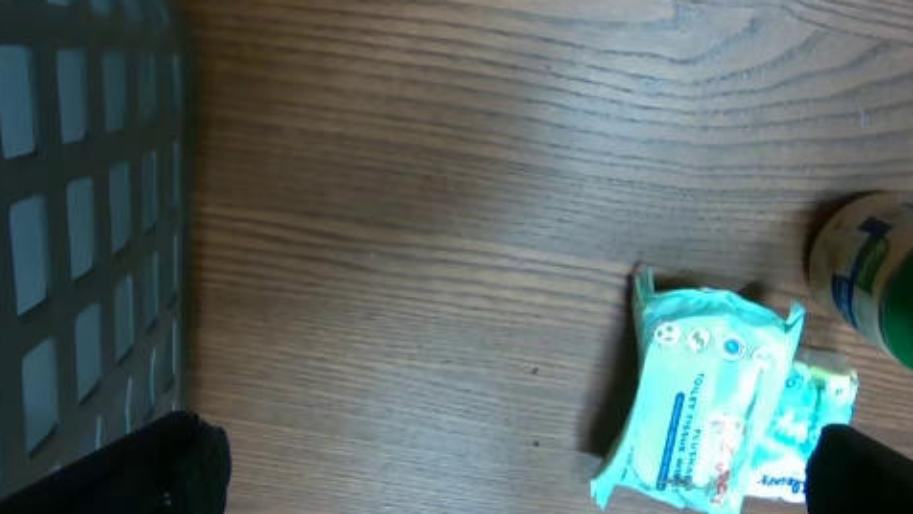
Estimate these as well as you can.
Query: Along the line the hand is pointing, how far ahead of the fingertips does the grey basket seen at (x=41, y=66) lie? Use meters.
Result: 0.07 meters.
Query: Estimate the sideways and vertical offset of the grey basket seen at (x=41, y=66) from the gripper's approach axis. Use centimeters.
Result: Left: 11 centimeters, then up: 4 centimeters.
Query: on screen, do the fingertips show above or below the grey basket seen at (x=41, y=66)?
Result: Below.
